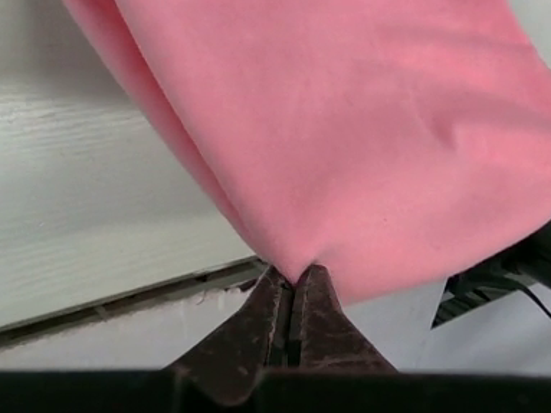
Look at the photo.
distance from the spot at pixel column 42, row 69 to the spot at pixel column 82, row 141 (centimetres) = 3.4
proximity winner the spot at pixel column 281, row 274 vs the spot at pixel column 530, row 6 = spot at pixel column 281, row 274
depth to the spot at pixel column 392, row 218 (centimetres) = 17.2
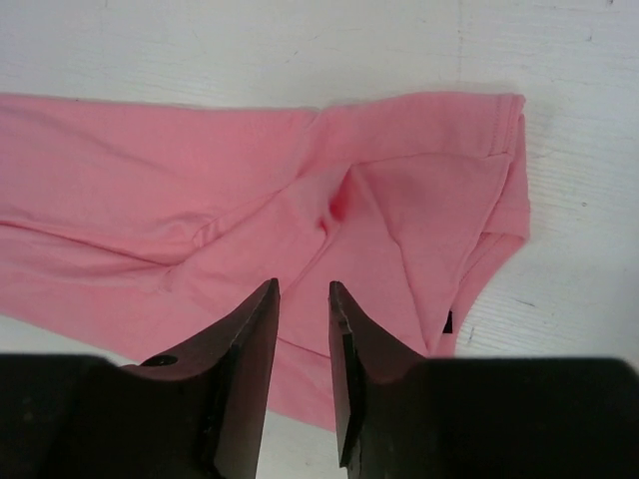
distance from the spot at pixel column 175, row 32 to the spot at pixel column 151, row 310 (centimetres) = 21.2
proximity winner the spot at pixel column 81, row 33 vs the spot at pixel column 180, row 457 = spot at pixel column 180, row 457
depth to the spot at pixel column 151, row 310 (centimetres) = 32.3
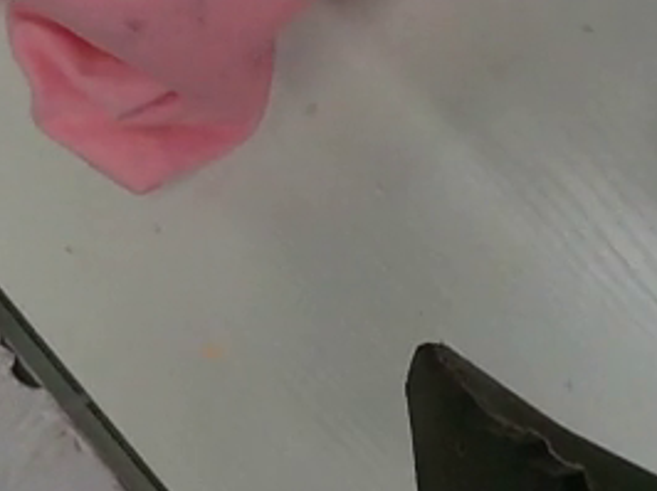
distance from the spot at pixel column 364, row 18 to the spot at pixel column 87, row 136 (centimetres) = 8.1
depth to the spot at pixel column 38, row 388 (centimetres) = 33.4
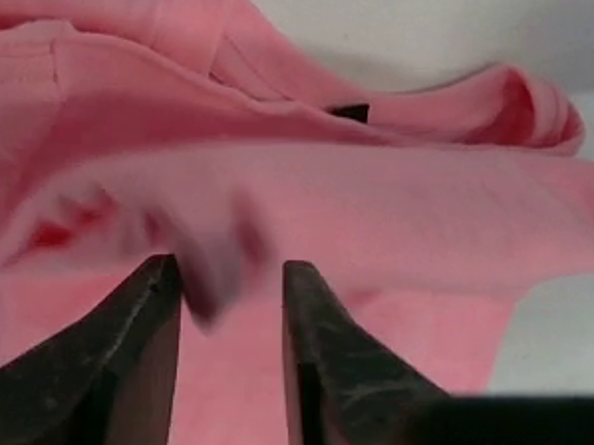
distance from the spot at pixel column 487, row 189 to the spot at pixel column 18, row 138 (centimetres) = 13.1
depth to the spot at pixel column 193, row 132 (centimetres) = 20.5
